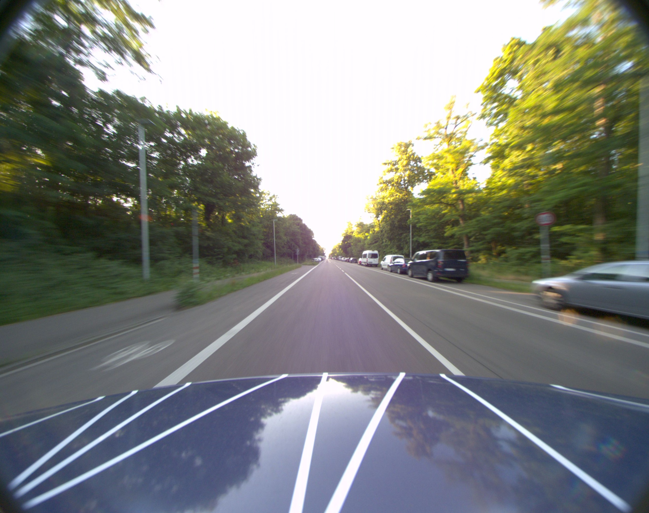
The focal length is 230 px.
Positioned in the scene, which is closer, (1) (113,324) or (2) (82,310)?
(1) (113,324)

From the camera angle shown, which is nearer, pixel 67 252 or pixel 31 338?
pixel 31 338

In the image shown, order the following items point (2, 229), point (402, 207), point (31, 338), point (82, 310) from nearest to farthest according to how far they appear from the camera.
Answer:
point (31, 338)
point (82, 310)
point (2, 229)
point (402, 207)

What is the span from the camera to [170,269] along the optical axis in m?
14.1

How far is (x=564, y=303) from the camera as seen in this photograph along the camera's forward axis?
6.09 m

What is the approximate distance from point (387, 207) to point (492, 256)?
18328mm

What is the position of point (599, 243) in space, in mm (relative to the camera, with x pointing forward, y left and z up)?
(11807, -14184, 829)

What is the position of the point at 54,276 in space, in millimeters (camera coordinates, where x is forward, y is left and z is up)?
(8126, 9679, -621)

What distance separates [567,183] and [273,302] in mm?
15413

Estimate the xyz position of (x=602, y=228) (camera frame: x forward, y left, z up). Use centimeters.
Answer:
(1128, -1368, 153)

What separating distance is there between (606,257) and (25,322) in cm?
2334

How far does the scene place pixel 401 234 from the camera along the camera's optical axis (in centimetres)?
3740

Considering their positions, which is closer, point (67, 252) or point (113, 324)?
point (113, 324)

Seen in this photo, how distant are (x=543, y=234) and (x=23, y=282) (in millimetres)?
26660

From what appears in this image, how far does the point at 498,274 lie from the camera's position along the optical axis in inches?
676

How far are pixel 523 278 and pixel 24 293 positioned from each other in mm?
23178

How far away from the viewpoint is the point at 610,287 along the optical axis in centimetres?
517

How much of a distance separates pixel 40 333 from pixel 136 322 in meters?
1.77

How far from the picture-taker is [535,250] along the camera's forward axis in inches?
628

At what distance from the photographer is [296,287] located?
12812 mm

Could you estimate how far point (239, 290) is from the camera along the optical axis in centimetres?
1209

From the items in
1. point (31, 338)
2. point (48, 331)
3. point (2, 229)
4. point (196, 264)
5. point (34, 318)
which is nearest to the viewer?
point (31, 338)

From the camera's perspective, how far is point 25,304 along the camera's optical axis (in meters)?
6.17
